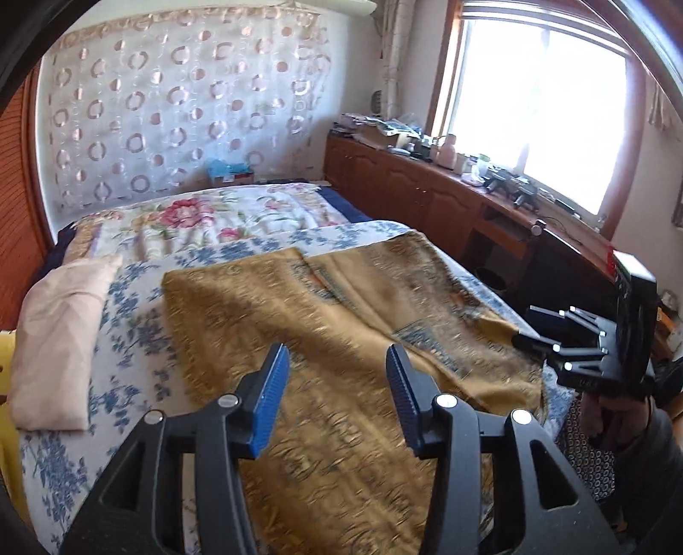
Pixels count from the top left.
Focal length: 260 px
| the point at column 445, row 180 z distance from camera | 1258 millimeters |
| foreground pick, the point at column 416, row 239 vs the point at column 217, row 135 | The point at column 416, row 239 |
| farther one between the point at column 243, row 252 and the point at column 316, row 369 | The point at column 243, row 252 |
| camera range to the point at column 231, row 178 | 1592 millimeters |
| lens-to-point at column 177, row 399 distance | 171 millimeters |
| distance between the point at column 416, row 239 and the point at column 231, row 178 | 1616 millimeters |
